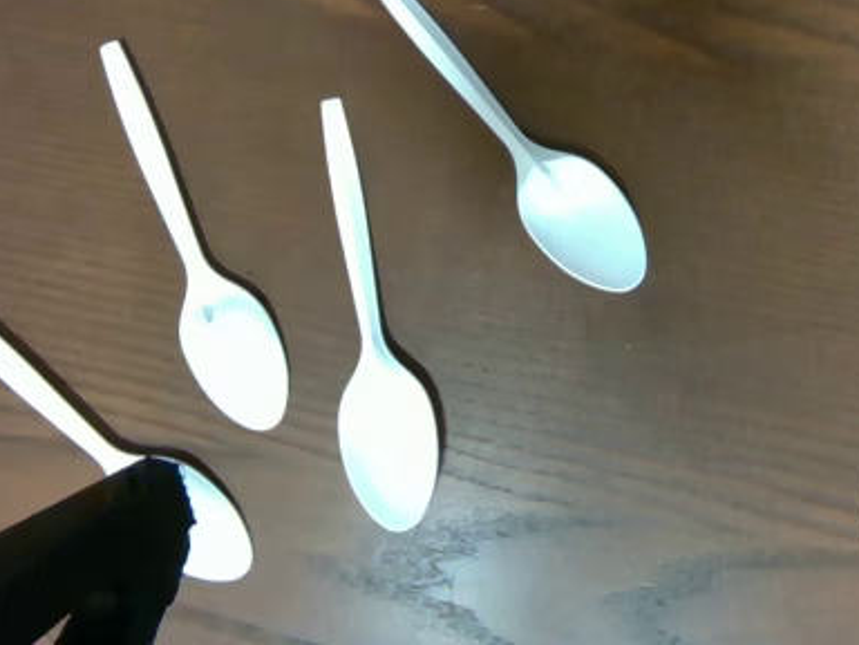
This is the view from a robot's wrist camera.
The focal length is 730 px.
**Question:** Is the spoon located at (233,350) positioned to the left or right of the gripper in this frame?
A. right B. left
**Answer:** B

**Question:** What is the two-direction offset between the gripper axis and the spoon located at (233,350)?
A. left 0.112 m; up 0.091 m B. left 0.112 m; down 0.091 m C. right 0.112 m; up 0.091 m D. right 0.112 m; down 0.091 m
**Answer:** B

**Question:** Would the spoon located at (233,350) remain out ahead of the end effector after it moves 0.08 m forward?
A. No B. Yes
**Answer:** B

